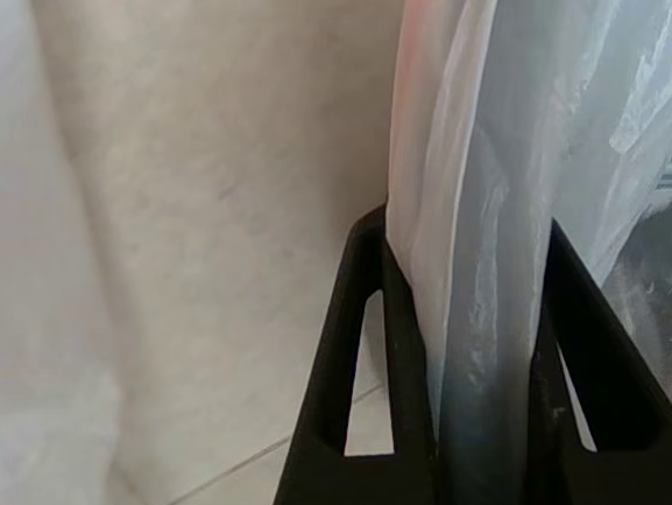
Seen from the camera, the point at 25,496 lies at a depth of thirty-four centimetres.
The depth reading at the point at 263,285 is forty-four centimetres.
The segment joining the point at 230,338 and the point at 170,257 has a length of six centimetres.
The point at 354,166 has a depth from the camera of forty-two centimetres.
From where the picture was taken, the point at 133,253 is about forty-two centimetres away.
